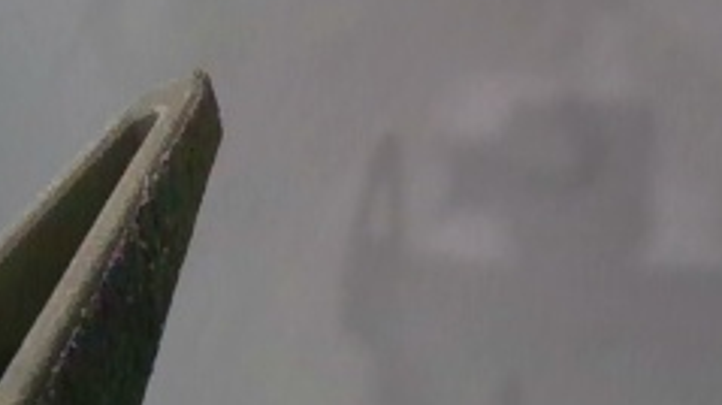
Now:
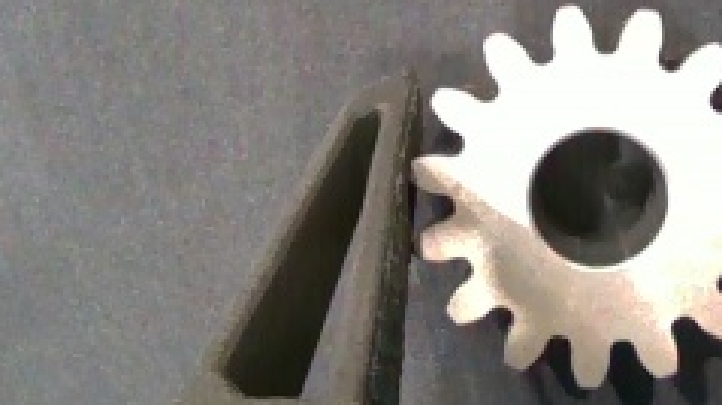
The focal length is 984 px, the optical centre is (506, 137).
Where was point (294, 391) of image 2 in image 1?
on the gripper
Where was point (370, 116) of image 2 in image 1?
on the gripper
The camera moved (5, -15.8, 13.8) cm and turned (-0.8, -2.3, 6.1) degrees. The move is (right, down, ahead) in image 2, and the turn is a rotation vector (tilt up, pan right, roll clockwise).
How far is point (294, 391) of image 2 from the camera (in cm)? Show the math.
Same point in image 1: it moves with the camera, so can't triangulate
Estimated depth: about 8.8 cm
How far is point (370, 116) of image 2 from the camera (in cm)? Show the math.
Same point in image 1: it moves with the camera, so can't triangulate
Estimated depth: about 11.4 cm
